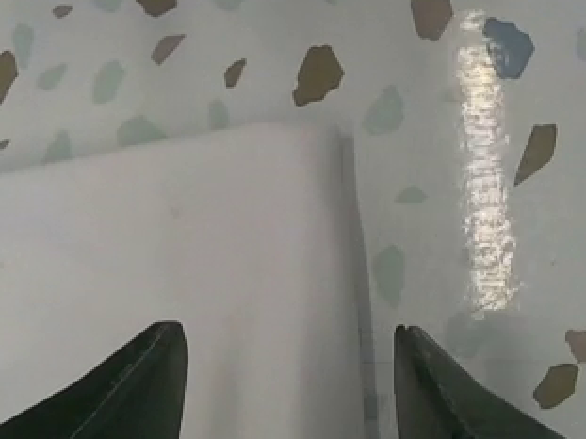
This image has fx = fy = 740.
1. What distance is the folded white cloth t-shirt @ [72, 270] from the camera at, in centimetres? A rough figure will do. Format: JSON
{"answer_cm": 25}
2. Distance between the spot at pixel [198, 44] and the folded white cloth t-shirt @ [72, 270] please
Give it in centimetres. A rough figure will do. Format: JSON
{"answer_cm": 9}
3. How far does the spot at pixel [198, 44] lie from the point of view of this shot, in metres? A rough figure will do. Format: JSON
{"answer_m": 0.24}
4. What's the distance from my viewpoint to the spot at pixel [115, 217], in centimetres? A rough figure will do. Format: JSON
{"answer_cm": 25}
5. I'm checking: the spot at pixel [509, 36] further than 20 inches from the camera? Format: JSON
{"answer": false}
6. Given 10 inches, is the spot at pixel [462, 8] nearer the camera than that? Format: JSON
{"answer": true}
